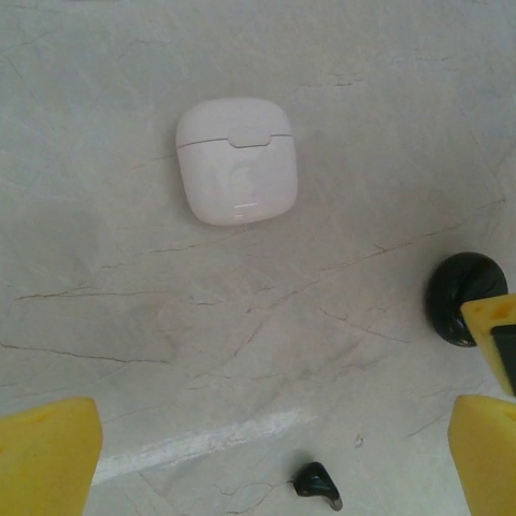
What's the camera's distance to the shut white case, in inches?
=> Maybe 5.8in.
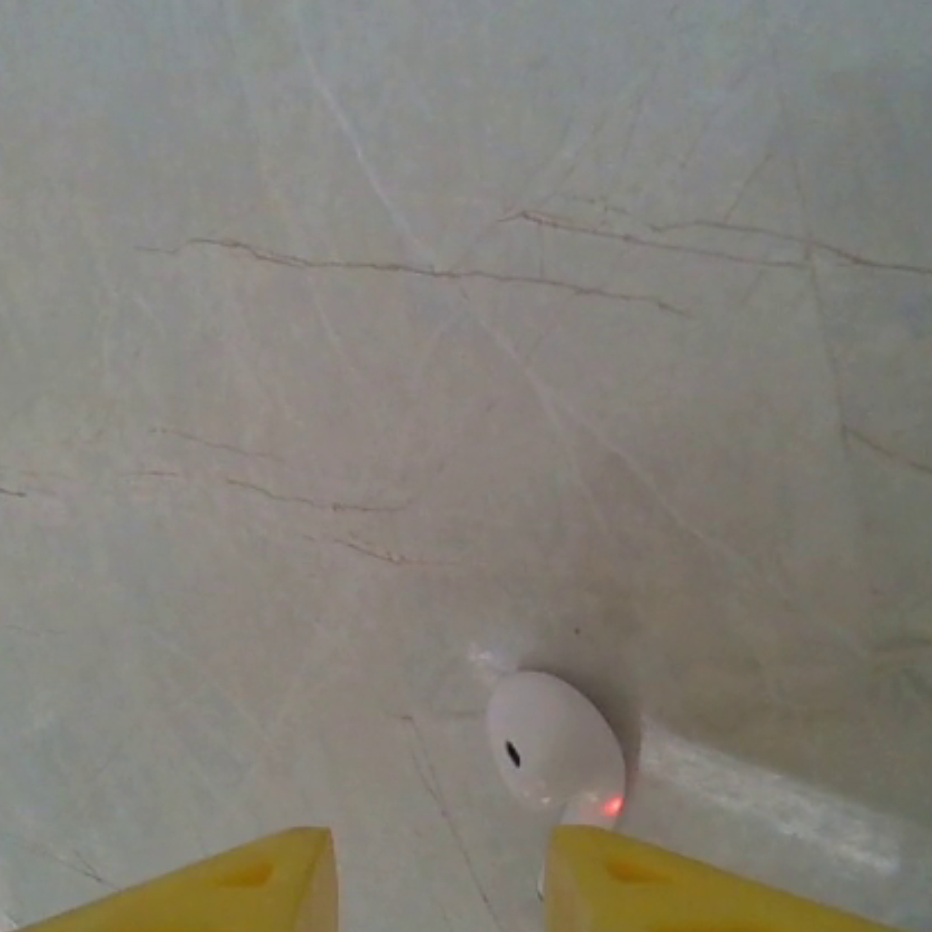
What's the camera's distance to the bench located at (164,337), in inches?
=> Maybe 4.8in.
